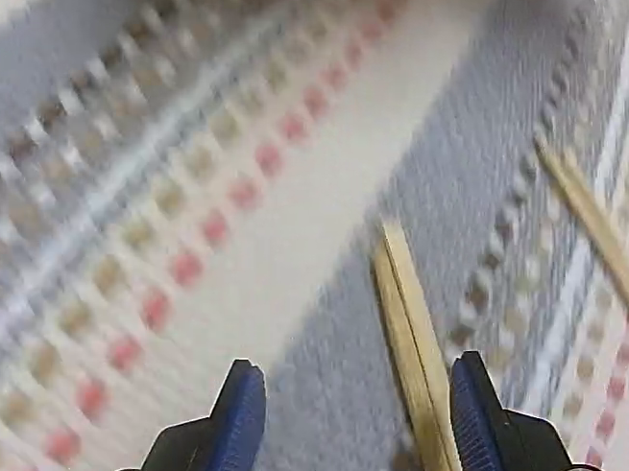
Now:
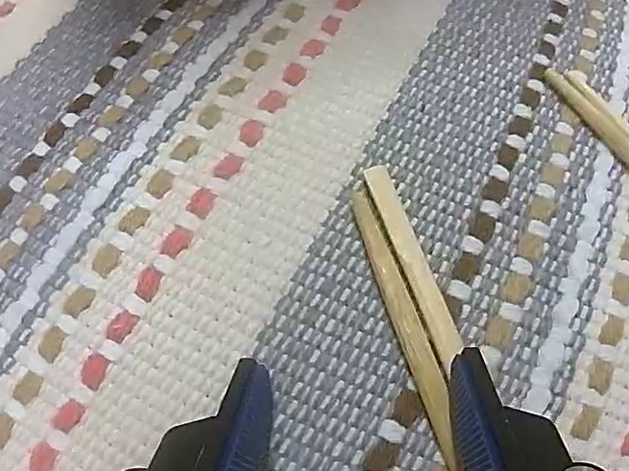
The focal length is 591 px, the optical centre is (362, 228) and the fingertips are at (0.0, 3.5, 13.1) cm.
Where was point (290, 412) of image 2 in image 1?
[292, 457]
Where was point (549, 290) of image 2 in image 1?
[527, 362]
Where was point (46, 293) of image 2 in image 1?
[36, 302]
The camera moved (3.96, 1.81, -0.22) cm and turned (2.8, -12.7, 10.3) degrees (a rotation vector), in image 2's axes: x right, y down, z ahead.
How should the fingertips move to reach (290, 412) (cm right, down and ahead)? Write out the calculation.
In image 1: (292, 457)
Lens distortion: significant, but it mostly cancels in the depth
Without the rotation = (292, 457) rotated by (-2.8, 12.7, -10.3) degrees = (469, 490)
Disparity in x = 469 - 290 = 179 px
Pixels from centre = 469 - 362 = 107 px
Depth = (focal length × move right - pixels from centre × move ahead) / disparity = (591 × 3.96 - 107 × (-0.22)) / 179 = (2340.36 - (-23.54)) / 179 = 2363.9 / 179 = 13.2 cm
Right of the camera ≈ -1.7 cm
Down from the camera ≈ 4.3 cm
Offset = (right, down, depth) - fingertips = (-1.7, 4.3, 13.2) - (0.0, 3.5, 13.1) = (-1.7, 0.8, 0.1) cm
Between the fingers? yes
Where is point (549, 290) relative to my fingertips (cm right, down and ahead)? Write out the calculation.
In image 1: (527, 362)
Lens distortion: small
Without the rotation = (527, 362) rotated by (-2.8, 12.7, -10.3) degrees = (710, 360)
Disparity in x = 710 - 549 = 161 px
Pixels from centre = 710 - 362 = 348 px
Depth = (focal length × move right - pixels from centre × move ahead) / disparity = (591 × 3.96 - 348 × (-0.22)) / 161 = (2340.36 - (-76.56)) / 161 = 2416.92 / 161 = 15.0 cm
Right of the camera ≈ 4.9 cm
Down from the camera ≈ 1.6 cm
Offset = (right, down, depth) - fingertips = (4.9, 1.6, 15.0) - (0.0, 3.5, 13.1) = (4.9, -1.9, 1.9) cm
Between the fingers? no
